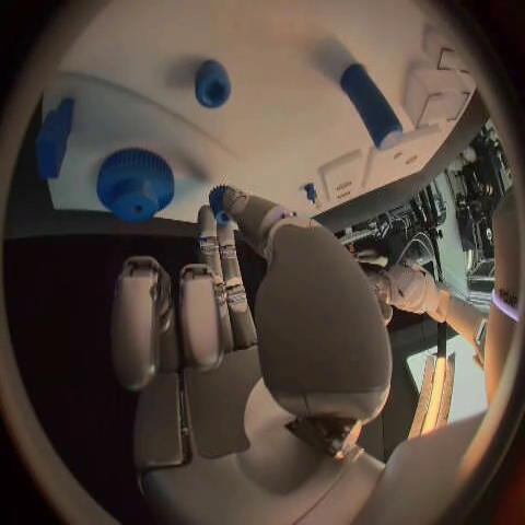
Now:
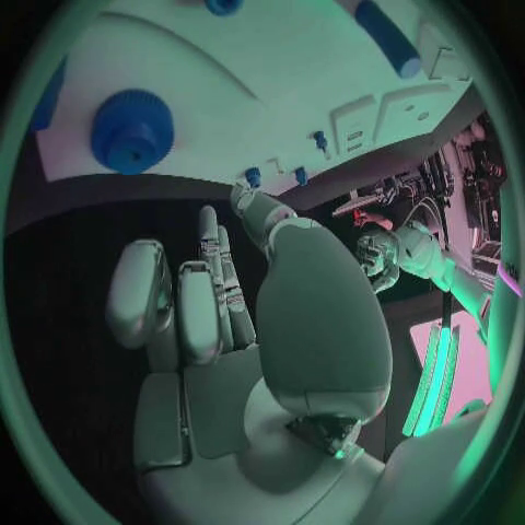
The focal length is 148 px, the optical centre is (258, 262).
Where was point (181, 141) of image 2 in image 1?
[180, 193]
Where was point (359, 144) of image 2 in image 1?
[348, 192]
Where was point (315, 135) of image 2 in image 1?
[306, 187]
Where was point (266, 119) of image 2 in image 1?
[258, 177]
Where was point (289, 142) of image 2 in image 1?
[280, 194]
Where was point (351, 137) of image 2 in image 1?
[340, 187]
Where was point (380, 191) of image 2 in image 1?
[373, 226]
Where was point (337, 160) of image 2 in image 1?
[328, 205]
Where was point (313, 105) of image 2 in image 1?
[302, 163]
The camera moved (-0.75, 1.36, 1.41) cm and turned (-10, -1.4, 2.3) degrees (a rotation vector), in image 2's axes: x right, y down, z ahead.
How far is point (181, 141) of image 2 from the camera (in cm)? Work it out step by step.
Match in image 1: (180, 193)
Lens distortion: too large to triangulate
Estimated depth: about 10.3 cm
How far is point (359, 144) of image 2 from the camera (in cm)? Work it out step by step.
Match in image 1: (348, 192)
Lens distortion: too large to triangulate
Estimated depth: about 17.5 cm
